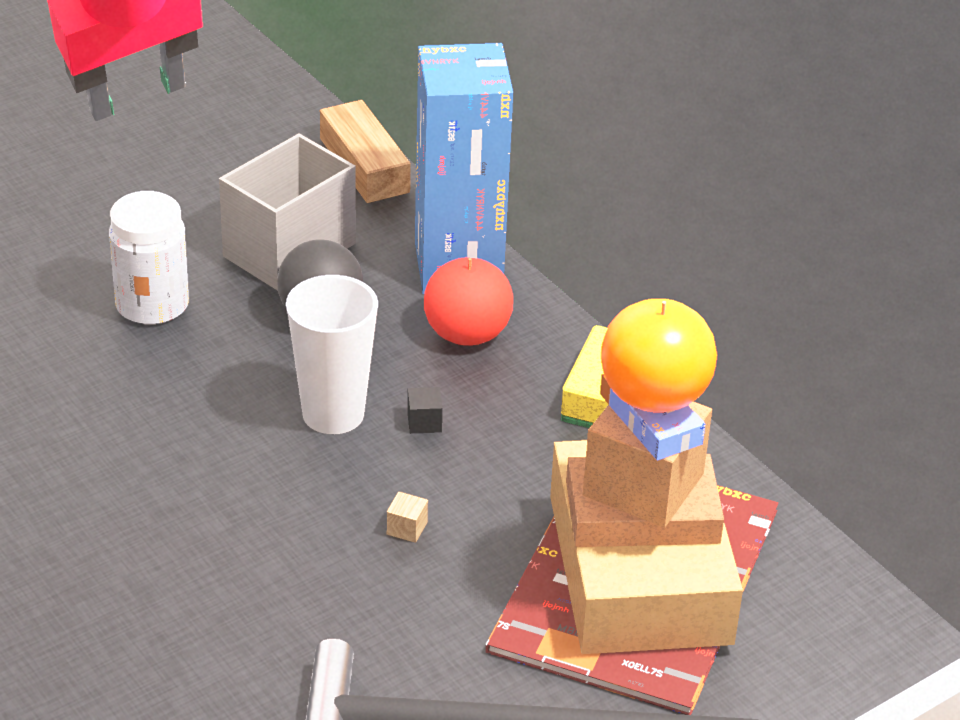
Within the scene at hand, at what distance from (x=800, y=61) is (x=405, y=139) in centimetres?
72.2

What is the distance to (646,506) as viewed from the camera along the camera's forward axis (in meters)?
1.588

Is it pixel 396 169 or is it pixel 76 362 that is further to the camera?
pixel 396 169

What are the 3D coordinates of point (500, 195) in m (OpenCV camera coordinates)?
(0.017, -0.134, 1.871)

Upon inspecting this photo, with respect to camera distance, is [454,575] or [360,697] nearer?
[360,697]

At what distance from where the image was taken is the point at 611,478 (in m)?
1.590

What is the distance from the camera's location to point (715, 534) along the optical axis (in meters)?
1.611

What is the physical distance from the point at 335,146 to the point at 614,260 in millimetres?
1458

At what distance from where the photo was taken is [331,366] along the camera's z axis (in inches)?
68.39

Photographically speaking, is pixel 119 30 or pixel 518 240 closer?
pixel 119 30

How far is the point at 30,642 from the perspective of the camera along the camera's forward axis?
161.3cm

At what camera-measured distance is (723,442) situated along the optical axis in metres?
1.799

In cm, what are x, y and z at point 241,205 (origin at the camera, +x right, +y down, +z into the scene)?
(-19.8, -12.8, 190.3)

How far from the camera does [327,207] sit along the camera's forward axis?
1.924 m

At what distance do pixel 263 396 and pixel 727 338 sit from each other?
5.301 ft

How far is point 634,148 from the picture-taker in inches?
146.08

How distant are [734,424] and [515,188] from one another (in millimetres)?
625
